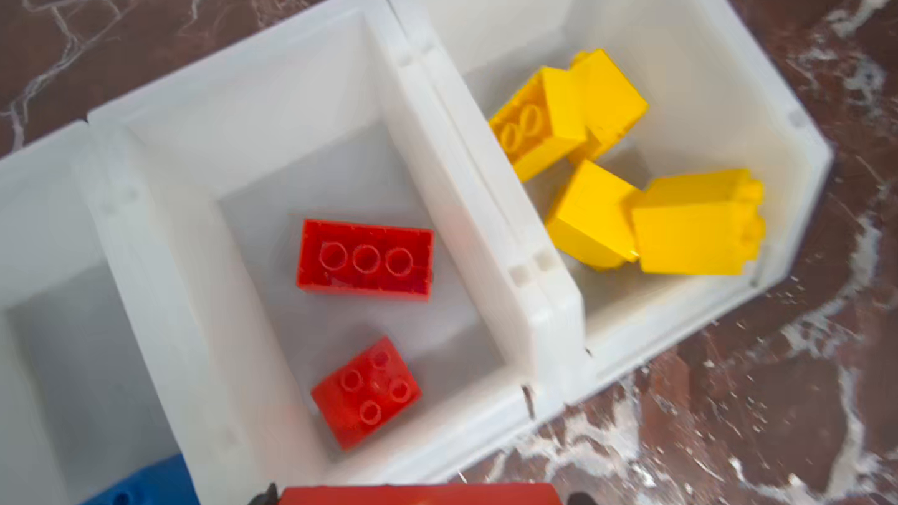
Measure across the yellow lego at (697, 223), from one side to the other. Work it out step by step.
Actual span ≈ 4.1 cm
Opposite edges: (695, 175), (700, 274)
Apparent span = √((700 - 695)² + (274 - 175)²) = 99 px
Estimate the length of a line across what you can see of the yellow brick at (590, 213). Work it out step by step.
Actual span ≈ 4.0 cm
Opposite edges: (559, 196), (634, 239)
Apparent span = √((634 - 559)² + (239 - 196)²) = 86 px
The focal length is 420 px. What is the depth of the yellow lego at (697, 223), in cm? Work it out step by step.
Depth = focal length · actual span / apparent span = 420 · 4.1 / 99 = 17.4 cm
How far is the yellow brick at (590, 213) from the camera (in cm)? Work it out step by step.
Depth = focal length · actual span / apparent span = 420 · 4.0 / 86 = 19.5 cm
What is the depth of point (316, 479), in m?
0.181
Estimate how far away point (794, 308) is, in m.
0.227
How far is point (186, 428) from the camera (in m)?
0.139
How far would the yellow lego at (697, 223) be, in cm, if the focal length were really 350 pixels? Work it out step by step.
Depth = focal length · actual span / apparent span = 350 · 4.1 / 99 = 14.5 cm
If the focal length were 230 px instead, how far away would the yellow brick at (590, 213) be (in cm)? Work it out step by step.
Depth = focal length · actual span / apparent span = 230 · 4.0 / 86 = 10.7 cm
